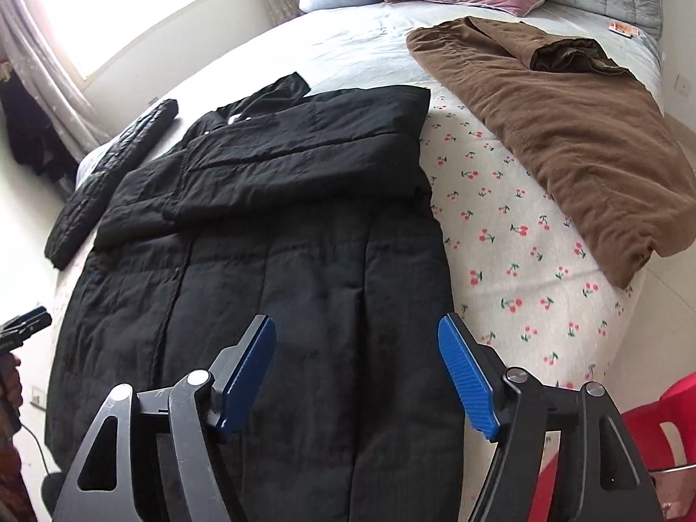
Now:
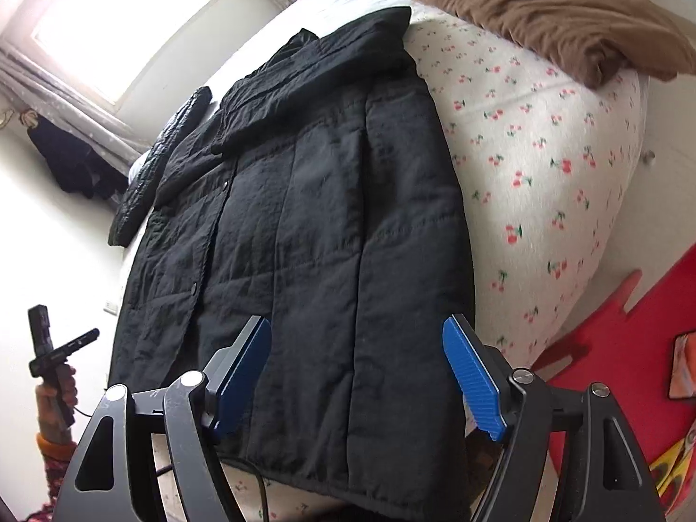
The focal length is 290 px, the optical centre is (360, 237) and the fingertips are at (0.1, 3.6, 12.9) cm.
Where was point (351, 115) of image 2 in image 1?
[347, 260]
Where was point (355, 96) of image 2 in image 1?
[354, 230]
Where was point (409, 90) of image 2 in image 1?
[423, 247]
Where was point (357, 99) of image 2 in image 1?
[356, 235]
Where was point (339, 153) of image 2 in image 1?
[329, 323]
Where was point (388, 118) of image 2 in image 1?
[395, 289]
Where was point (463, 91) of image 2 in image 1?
[482, 256]
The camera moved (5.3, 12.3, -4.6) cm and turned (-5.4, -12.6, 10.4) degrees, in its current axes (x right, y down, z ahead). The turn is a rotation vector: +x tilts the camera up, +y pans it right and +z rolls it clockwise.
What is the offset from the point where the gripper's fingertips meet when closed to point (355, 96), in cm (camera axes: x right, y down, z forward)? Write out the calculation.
Same point in image 1: (354, 230)
Lens distortion: too large to triangulate
Depth by eye ≈ 30.0 cm
Right of the camera ≈ -0.5 cm
Down from the camera ≈ -15.9 cm
From the fingertips = (right, down, depth) - fingertips = (-0.5, -15.9, 30.0) - (0.1, 3.6, 12.9) = (-0.6, -19.5, 17.1) cm
If I closed now, would that point be between the fingertips? no
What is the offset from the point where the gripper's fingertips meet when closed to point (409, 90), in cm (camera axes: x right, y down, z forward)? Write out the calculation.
Same point in image 1: (423, 247)
Lens distortion: too large to triangulate
Depth by eye ≈ 27.2 cm
Right of the camera ≈ 5.1 cm
Down from the camera ≈ -15.4 cm
From the fingertips = (right, down, depth) - fingertips = (5.1, -15.4, 27.2) - (0.1, 3.6, 12.9) = (5.0, -19.0, 14.3) cm
If I closed now, would that point be between the fingertips? no
